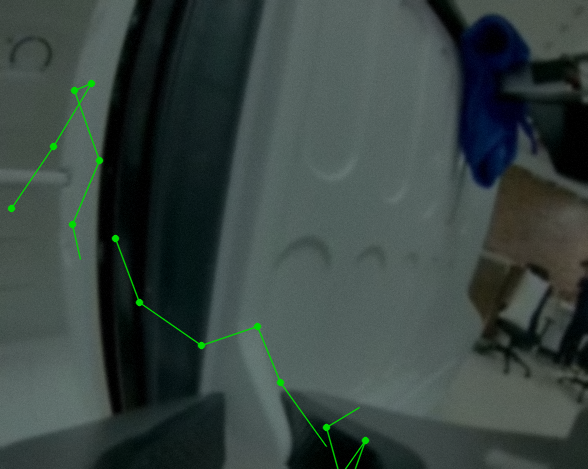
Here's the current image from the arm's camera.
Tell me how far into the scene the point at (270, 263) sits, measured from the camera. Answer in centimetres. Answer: about 8.6 cm
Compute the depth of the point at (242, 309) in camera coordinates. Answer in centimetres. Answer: about 8.3 cm
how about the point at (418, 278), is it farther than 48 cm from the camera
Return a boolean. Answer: false
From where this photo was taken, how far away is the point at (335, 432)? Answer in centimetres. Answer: about 6.5 cm
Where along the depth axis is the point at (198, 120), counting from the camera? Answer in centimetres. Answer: about 6.8 cm
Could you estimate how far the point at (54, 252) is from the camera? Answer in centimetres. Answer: about 19.8 cm
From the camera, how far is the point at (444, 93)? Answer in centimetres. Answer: about 18.3 cm
